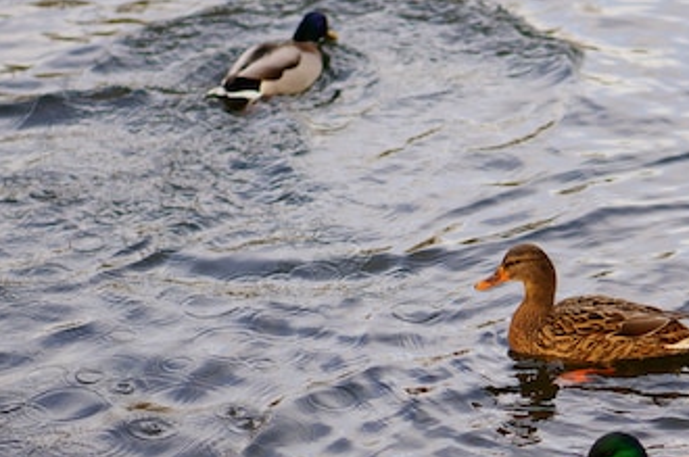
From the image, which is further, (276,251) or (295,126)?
(295,126)

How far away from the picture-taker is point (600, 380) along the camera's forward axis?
8.32 m

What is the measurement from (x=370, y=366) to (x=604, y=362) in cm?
139

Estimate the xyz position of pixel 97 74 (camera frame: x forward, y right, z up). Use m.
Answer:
(12.55, -2.09, 1.31)

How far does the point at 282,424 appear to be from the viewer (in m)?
7.69

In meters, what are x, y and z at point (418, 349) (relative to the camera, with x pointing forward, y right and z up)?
(8.44, 0.43, -0.71)

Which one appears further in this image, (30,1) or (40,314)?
(30,1)

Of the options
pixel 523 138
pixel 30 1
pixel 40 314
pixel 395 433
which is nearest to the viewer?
pixel 395 433

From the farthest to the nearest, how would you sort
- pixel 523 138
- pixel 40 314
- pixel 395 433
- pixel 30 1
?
pixel 30 1, pixel 523 138, pixel 40 314, pixel 395 433

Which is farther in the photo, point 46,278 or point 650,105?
point 650,105

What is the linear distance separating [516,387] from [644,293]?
132cm

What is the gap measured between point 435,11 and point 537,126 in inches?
103

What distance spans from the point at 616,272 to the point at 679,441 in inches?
83.2

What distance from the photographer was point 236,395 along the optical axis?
26.3ft

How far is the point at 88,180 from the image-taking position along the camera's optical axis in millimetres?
10707

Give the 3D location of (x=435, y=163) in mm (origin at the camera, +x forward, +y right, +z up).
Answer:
(10798, 680, 485)

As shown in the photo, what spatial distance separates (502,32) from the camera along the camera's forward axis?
42.7 feet

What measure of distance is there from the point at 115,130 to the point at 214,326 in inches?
127

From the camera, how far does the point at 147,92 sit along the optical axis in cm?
1215

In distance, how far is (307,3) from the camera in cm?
1408

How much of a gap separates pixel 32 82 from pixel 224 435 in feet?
18.7

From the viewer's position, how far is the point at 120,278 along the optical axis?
942 centimetres

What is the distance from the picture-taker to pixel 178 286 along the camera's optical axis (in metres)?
9.28
